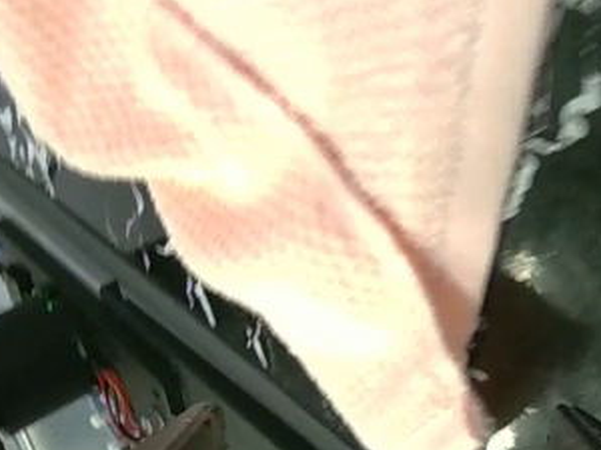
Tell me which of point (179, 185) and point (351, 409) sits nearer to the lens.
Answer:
Point (351, 409)
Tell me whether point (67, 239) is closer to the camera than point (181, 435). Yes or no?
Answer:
No
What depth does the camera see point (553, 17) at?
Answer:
5.4 in
